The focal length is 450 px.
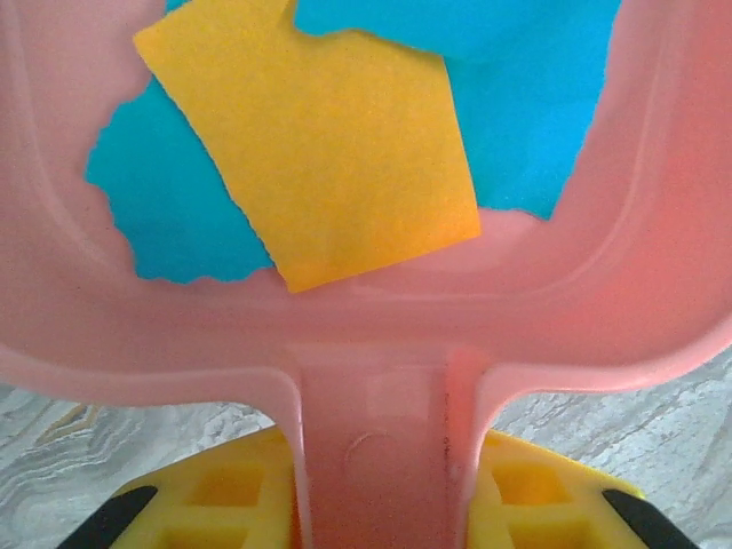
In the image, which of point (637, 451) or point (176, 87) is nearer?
point (176, 87)

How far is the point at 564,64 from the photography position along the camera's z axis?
0.09 metres

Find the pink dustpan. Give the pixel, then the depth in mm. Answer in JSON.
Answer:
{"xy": [641, 286], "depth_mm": 83}

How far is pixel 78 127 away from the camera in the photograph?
0.08m

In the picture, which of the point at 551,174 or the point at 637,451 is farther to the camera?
the point at 637,451

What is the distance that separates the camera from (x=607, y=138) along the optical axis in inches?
3.66

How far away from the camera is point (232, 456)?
71 millimetres

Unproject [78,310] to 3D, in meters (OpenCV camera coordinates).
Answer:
(-0.048, 0.006, 0.073)

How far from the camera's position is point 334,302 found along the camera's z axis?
0.09 metres

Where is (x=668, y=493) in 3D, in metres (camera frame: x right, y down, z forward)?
(0.119, 0.088, 0.178)

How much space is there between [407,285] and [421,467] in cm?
3.8

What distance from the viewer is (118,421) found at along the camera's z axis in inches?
5.07

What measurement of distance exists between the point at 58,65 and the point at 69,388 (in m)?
0.06

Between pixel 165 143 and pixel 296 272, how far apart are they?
35 mm

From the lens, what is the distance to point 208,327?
8.1 cm

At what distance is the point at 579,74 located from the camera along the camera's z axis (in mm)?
88

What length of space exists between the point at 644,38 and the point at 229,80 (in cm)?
8.2

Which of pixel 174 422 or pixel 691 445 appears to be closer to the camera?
pixel 174 422
